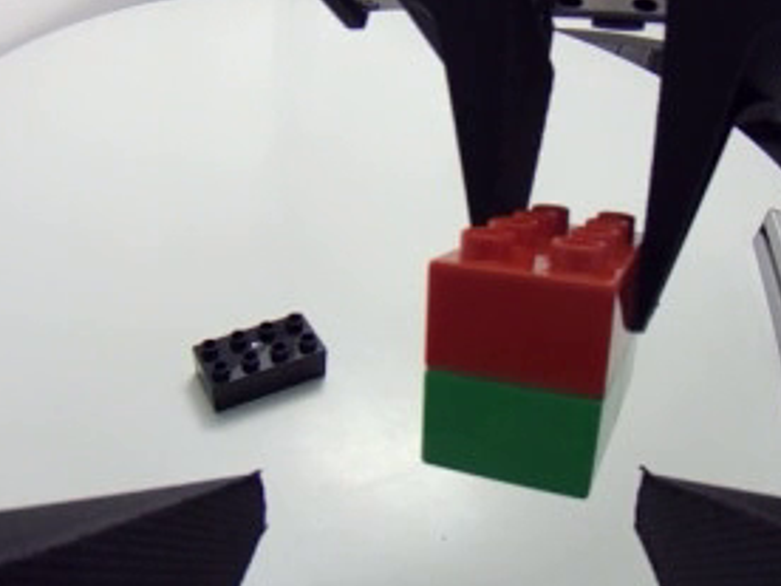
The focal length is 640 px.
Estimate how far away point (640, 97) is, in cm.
76.0
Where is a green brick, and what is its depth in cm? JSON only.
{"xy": [510, 423], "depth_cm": 10.7}
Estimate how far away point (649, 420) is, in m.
0.350
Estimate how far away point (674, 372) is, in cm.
38.3
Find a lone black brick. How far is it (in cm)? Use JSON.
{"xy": [264, 363], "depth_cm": 30.9}
